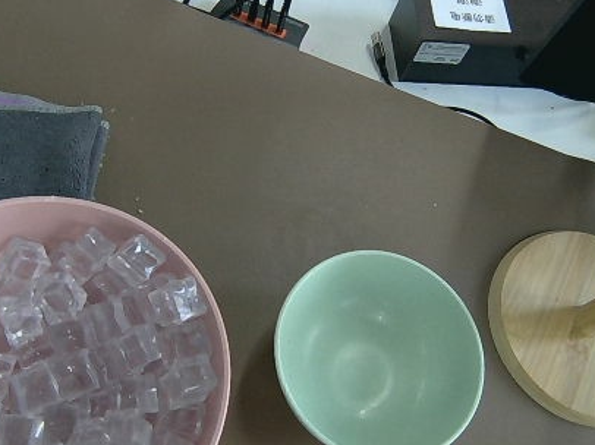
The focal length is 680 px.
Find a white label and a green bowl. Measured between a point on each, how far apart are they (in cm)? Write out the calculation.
White label: pixel (469, 10), depth ≈ 67.7 cm
Green bowl: pixel (378, 344), depth ≈ 46.5 cm
Offset in the image plane ≈ 32.2 cm
Depth offset = 67.7 − 46.5 = 21.2 cm
Distance = √(offset in the image plane² + depth offset²) = √(32.2² + 21.2²) = 38.6 cm
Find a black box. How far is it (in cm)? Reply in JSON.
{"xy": [427, 51], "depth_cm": 67.0}
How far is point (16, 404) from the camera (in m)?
0.383
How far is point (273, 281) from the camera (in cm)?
48.6
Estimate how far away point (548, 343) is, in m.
0.492
